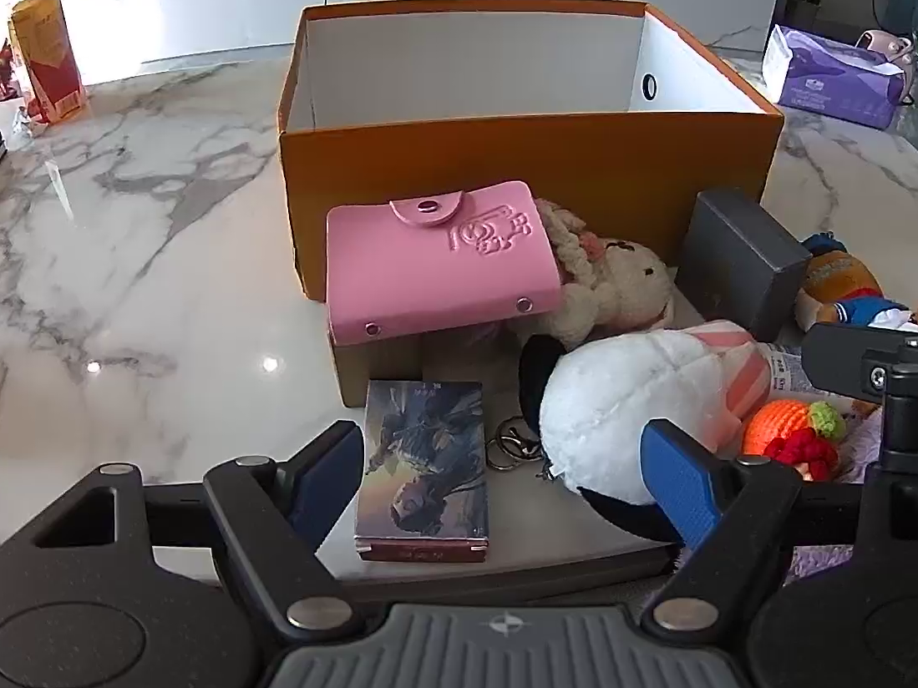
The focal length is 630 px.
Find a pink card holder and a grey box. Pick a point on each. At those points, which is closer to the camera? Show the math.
Pink card holder: pixel (439, 260), depth ≈ 27.1 cm
Grey box: pixel (744, 255), depth ≈ 32.2 cm
Depths: 27.1 < 32.2
Answer: pink card holder
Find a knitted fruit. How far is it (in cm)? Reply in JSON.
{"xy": [794, 436], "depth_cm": 23.0}
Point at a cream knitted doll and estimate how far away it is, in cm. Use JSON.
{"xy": [616, 289], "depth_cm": 31.8}
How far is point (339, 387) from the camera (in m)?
0.319
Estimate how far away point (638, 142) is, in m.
0.332
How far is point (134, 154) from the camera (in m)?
0.480
